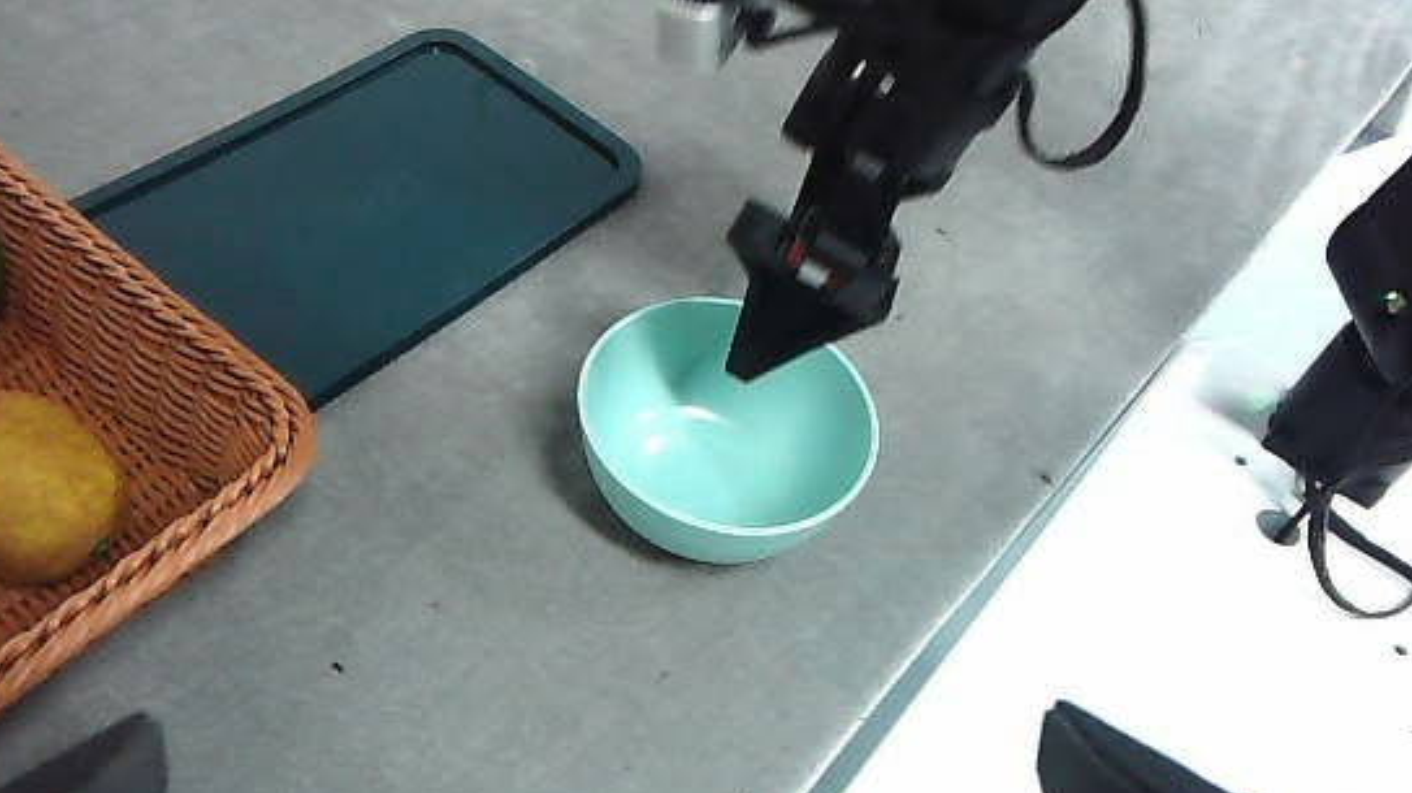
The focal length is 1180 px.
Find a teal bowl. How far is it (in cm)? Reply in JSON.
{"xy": [719, 466], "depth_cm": 50.5}
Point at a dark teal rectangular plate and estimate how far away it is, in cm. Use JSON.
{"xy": [375, 201], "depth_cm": 58.0}
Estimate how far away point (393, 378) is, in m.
0.52
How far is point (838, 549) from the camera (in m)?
0.49
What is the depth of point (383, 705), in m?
0.43
